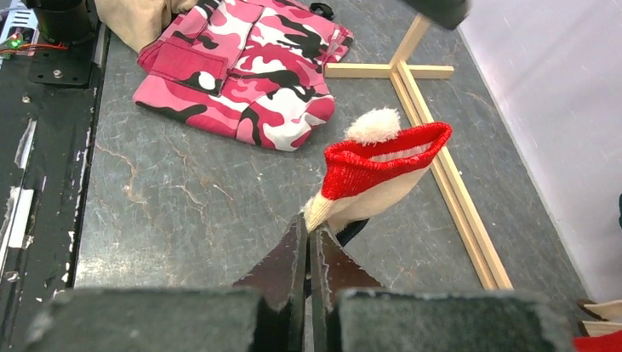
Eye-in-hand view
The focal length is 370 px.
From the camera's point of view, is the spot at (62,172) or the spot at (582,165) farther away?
spot at (582,165)
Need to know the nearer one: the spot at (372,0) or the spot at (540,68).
spot at (540,68)
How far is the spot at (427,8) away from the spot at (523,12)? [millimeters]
700
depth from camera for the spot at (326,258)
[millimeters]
97
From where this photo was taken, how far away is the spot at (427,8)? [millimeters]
166
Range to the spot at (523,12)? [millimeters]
712
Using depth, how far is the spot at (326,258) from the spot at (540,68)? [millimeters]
749
